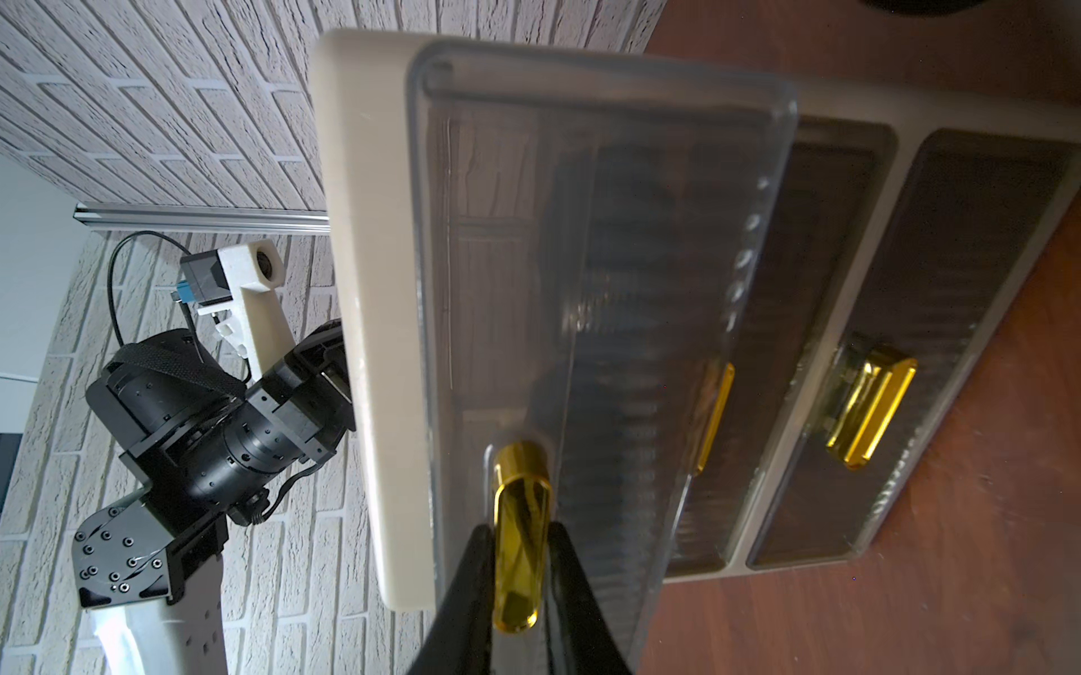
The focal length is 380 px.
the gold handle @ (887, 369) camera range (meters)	0.14
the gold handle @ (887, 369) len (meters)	0.05
